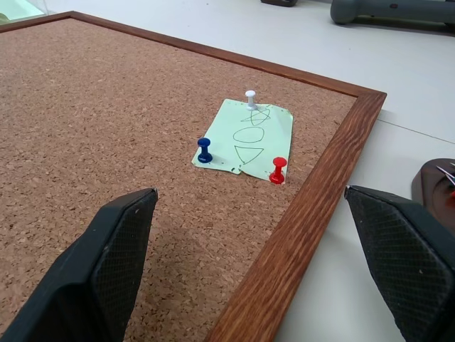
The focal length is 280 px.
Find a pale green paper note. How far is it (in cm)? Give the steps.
Pixel: (247, 137)
Edge pixels: (208, 130), (289, 146)
Apparent span = sqrt((289 - 208)**2 + (146 - 130)**2) = 83 px
Real span ~ 4.9 cm
Distance = focal length * real span / apparent span = 280 * 4.9 / 83 = 16.5 cm
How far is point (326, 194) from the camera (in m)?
0.131
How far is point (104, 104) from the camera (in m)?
0.190
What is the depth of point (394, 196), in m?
0.084
